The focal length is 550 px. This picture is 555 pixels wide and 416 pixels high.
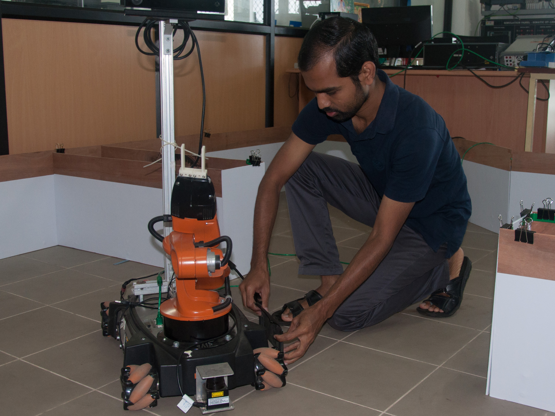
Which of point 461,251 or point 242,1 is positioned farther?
point 242,1

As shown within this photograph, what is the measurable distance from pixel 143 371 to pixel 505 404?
0.93 meters

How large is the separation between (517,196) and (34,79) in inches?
101

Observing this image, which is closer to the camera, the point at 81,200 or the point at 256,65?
the point at 81,200

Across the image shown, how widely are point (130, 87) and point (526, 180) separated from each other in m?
2.31

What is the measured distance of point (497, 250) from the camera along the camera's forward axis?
4.98 feet

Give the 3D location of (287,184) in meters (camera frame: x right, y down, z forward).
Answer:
(0.04, -0.08, 1.97)

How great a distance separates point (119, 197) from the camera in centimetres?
259

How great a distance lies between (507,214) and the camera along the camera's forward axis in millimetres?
2949

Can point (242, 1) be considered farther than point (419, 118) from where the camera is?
Yes

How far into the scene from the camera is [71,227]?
9.08 ft

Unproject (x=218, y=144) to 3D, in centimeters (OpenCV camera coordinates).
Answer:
(-40, -43, 375)

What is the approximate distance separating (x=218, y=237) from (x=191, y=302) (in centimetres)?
18

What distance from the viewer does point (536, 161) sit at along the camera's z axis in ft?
9.19

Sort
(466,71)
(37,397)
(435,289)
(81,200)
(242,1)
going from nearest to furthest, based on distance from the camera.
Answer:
(37,397), (435,289), (81,200), (466,71), (242,1)

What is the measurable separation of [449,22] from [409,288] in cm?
520

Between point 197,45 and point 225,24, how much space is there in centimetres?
234

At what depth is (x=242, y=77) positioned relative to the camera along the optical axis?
4.18 meters

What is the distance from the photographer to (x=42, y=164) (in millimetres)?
2743

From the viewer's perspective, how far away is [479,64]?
357 cm

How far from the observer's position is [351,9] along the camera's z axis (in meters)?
4.91

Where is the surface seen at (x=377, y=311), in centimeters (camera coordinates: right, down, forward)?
(34, 35, 187)

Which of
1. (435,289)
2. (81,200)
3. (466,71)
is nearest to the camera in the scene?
(435,289)
